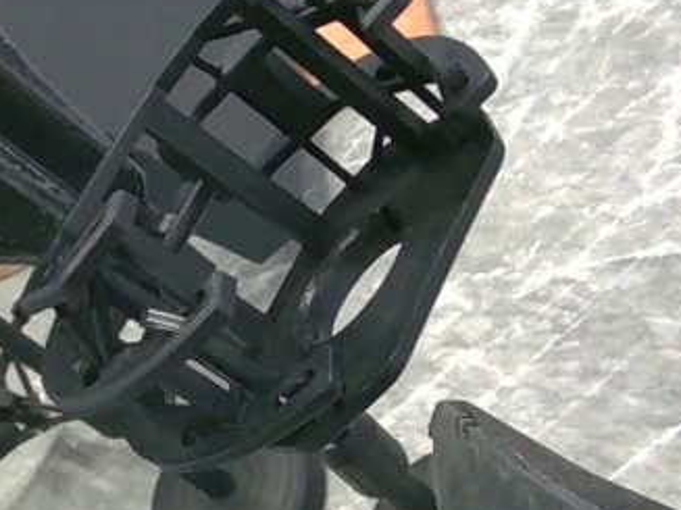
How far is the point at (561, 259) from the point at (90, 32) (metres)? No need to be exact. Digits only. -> 0.30
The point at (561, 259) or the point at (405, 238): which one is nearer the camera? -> point at (405, 238)
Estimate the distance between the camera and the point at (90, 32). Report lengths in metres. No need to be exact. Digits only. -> 0.53
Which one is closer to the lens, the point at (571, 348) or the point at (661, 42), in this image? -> point at (571, 348)
